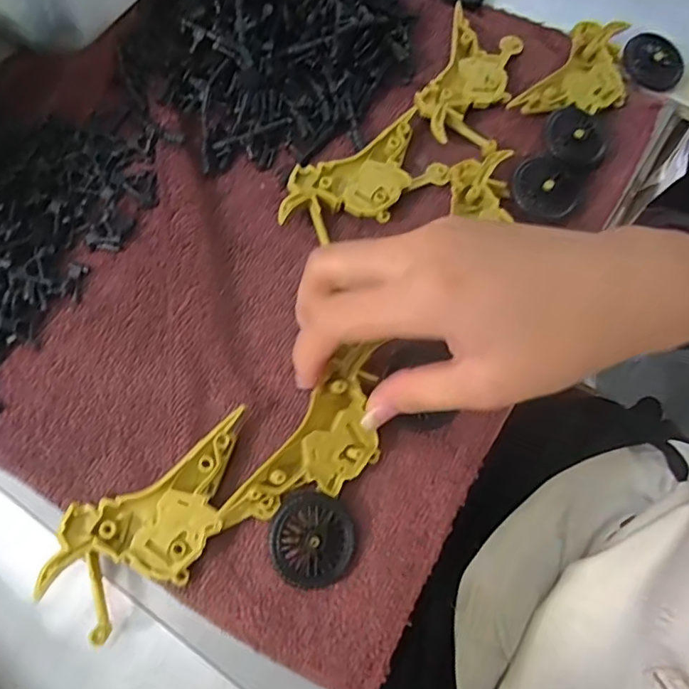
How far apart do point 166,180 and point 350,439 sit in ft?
0.56

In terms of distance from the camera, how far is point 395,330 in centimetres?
19.5

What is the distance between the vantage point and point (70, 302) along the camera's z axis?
26.2 centimetres

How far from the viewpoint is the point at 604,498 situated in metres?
0.36

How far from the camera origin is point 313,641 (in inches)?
8.55

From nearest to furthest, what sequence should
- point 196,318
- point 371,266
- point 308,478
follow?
1. point 371,266
2. point 308,478
3. point 196,318

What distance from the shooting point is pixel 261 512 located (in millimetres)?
231

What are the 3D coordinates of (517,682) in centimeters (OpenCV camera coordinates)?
(9.3, 18.4, 29.7)

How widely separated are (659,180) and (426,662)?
0.33 meters

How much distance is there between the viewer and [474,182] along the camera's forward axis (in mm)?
299

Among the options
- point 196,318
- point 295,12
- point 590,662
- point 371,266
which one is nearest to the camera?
point 371,266

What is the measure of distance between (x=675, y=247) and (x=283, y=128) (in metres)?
0.20

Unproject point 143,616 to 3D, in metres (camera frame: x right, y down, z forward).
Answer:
(-0.086, 0.116, 0.219)

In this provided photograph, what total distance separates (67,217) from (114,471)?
0.14 meters

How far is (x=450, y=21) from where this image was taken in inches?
13.98

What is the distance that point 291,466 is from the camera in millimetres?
234

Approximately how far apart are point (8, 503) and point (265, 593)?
0.12 metres

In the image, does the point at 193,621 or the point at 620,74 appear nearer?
the point at 193,621

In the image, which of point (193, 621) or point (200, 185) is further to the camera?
point (200, 185)

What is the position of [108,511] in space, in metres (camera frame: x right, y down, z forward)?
(-0.099, 0.070, 0.216)

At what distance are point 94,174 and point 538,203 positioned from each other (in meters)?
0.24

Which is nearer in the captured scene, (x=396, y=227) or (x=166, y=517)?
(x=166, y=517)

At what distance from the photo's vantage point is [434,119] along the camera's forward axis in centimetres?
31.5
